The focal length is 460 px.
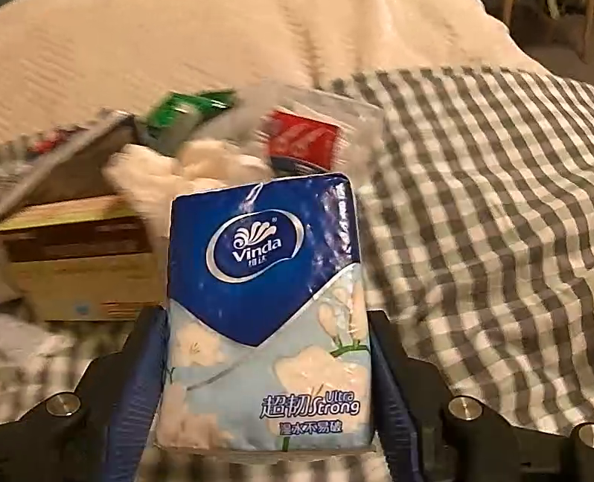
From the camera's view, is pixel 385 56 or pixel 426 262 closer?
pixel 426 262

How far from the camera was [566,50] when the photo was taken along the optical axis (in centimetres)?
163.4

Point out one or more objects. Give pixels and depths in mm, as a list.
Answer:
- blue Vinda tissue pack (268,296): 104 mm
- flat brown carton (80,252): 230 mm
- green packet (181,105): 331 mm
- grey-and-white checked sheet (526,222): 250 mm

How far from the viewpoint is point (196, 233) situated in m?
0.11

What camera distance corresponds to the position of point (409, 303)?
247mm

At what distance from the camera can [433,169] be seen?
291mm

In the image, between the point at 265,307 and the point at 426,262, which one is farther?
the point at 426,262

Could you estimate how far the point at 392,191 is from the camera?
290 millimetres

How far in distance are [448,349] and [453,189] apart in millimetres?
103

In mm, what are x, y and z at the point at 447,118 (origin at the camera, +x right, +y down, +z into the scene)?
(112, -88, 317)

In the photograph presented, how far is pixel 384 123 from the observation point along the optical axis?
32.2 centimetres

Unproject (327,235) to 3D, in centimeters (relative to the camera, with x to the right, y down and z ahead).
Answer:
(0.7, -0.1, 10.8)

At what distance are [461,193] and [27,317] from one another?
0.29 metres

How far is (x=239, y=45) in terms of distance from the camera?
417 mm

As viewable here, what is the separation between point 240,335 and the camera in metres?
0.10

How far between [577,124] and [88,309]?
1.207 feet

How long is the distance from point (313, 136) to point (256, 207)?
0.17m

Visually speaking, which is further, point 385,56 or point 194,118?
point 385,56
